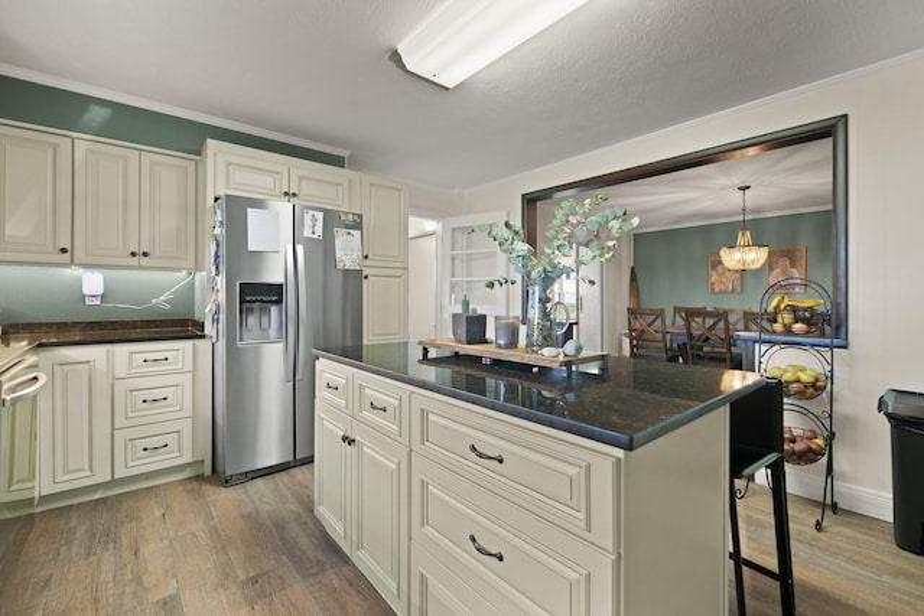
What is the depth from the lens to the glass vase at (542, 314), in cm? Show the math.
Opposite edges: (540, 276), (540, 351)
Actual size parallel to the image plane ≈ 26.8 cm
Size in pixels = 351 − 276 = 75 px
Focal length ≈ 430 px
Distance from the camera = focal length × actual size / size in pixels = 430 × 26.8 / 75 = 153.7 cm
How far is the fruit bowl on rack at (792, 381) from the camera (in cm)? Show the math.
Opposite edges: (765, 374), (827, 383)
Actual size parallel to the image plane ≈ 32.7 cm
Size in pixels = √((827 − 765)² + (383 − 374)²) = 63 px
Distance from the camera = focal length × actual size / size in pixels = 430 × 32.7 / 63 = 223.2 cm
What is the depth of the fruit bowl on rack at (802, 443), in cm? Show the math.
Opposite edges: (783, 446), (826, 446)
Actual size parallel to the image plane ≈ 21.9 cm
Size in pixels = 826 − 783 = 43 px
Distance from the camera = focal length × actual size / size in pixels = 430 × 21.9 / 43 = 219.0 cm
